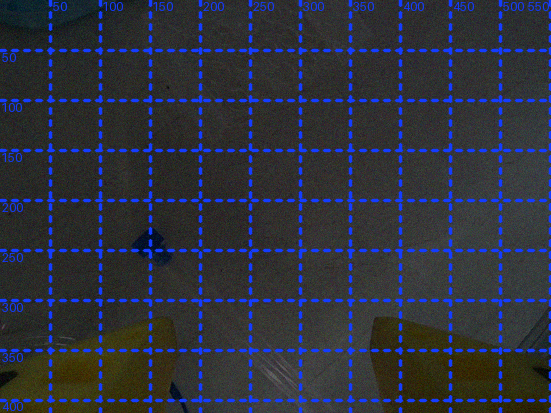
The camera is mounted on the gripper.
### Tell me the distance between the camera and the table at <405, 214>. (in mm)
256 millimeters

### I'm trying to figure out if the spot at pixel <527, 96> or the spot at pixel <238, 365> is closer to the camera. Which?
The spot at pixel <238, 365>

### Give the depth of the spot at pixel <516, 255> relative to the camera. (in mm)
285 millimeters

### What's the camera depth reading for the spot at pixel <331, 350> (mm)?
216 millimeters

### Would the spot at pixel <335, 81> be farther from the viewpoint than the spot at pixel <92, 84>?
Yes

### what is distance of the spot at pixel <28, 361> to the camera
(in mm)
67 millimeters

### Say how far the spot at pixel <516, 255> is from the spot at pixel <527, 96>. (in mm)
166 millimeters

